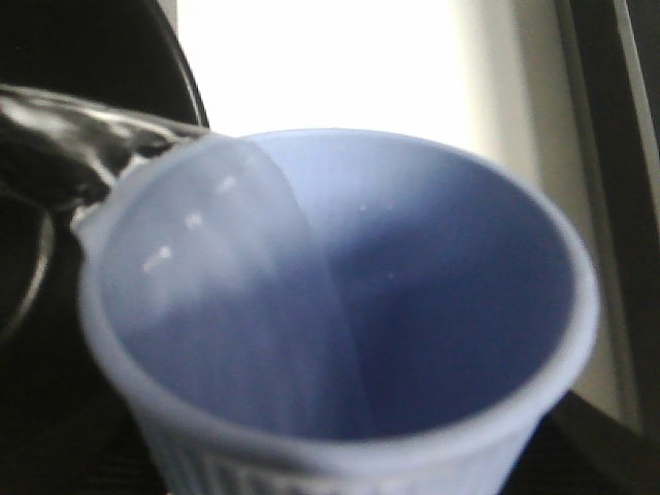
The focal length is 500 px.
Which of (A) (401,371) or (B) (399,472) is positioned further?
(A) (401,371)

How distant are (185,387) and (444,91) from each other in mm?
310

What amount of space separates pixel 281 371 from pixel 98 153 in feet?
0.247

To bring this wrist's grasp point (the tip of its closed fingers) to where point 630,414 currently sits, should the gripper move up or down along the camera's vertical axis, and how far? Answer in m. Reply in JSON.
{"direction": "down", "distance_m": 0.057}

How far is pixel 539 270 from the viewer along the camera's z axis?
93mm

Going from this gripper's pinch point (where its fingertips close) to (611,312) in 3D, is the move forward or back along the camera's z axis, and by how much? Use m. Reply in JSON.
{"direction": "forward", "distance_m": 0.148}

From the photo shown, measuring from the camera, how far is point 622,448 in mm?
67

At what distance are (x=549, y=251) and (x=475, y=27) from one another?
320 mm

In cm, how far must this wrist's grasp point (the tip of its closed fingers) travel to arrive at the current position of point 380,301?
2.0

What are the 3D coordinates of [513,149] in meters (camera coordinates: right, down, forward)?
(0.123, -0.060, 0.349)

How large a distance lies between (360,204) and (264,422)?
5.2 cm

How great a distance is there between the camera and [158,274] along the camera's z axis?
0.319 ft

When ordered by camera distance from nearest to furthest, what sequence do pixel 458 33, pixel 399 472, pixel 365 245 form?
pixel 399 472 → pixel 365 245 → pixel 458 33

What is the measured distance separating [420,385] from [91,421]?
5.3cm

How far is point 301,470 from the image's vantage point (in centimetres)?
6.1

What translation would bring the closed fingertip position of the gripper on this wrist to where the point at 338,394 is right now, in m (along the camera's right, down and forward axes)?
(0.000, 0.008, 0.011)

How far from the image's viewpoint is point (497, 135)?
354 mm

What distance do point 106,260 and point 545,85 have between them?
1.113 feet

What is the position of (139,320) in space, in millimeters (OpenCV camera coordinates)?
(-33, 14, 87)

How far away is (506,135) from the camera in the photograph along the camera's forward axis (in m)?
0.352

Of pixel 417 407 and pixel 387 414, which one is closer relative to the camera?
pixel 417 407

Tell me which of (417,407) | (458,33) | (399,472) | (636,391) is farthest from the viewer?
(458,33)

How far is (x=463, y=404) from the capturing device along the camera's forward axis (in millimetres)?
84

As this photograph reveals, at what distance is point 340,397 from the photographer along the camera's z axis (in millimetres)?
128

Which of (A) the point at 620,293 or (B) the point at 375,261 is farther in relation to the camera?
(A) the point at 620,293

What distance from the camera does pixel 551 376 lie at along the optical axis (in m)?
0.071

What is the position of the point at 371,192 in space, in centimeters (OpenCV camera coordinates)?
(0.8, -1.0, 11.3)
